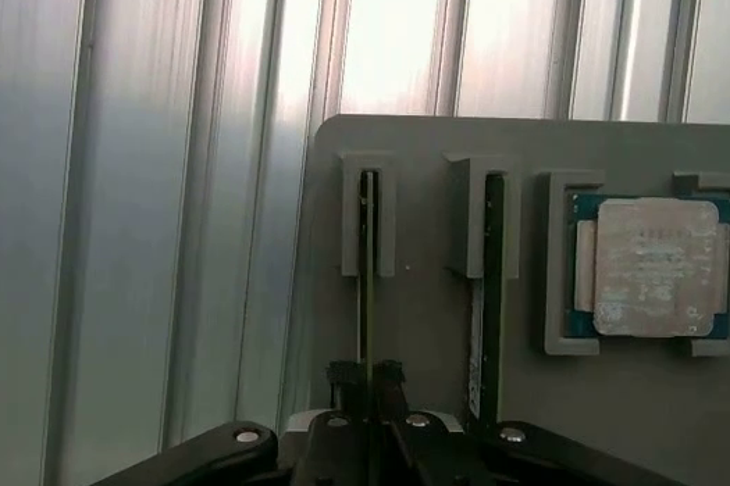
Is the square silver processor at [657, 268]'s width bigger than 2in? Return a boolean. false
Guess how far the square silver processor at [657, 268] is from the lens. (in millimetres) 165
